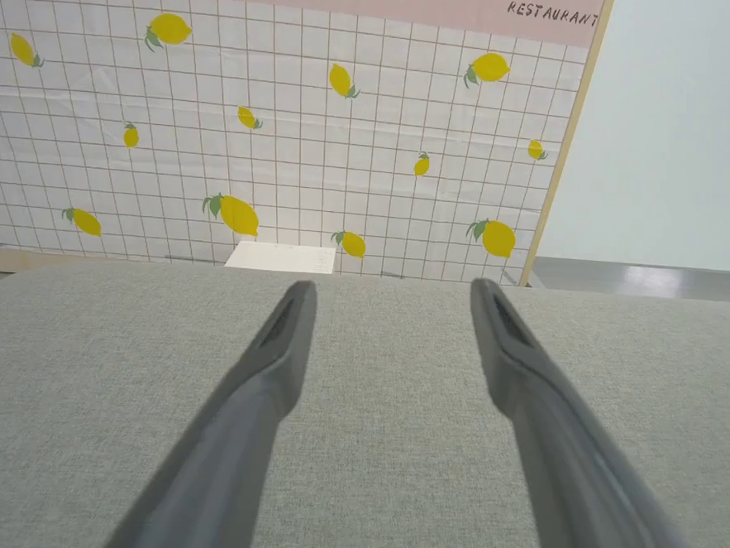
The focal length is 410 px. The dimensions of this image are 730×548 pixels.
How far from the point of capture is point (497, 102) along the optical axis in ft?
2.601

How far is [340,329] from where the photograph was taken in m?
0.345

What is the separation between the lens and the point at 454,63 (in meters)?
0.758

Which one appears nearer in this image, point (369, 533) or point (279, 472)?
point (369, 533)

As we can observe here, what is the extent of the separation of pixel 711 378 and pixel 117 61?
0.996 meters

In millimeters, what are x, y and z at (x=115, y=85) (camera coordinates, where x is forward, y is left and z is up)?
(777, 484, 365)

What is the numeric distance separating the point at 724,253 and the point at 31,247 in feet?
6.197

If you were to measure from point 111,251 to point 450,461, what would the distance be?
962 millimetres

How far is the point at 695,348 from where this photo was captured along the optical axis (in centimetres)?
35.6

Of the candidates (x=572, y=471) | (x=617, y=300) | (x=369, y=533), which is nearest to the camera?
(x=572, y=471)

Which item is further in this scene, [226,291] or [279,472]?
[226,291]

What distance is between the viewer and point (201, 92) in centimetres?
78.5

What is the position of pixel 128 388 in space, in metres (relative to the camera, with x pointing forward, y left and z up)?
(0.272, 0.157, -0.076)

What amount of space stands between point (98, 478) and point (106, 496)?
0.013 metres

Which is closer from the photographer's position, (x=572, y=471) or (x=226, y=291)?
(x=572, y=471)

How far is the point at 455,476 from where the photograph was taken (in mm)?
229

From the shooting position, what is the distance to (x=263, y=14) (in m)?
0.718

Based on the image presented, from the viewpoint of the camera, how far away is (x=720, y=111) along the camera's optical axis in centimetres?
95.8

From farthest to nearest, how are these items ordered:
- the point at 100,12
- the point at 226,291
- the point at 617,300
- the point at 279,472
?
the point at 100,12
the point at 617,300
the point at 226,291
the point at 279,472

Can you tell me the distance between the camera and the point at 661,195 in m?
1.071

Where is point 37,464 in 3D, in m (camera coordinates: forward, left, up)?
(0.219, 0.178, -0.104)

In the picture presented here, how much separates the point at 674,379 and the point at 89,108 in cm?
101.8

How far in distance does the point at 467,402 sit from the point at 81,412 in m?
0.247
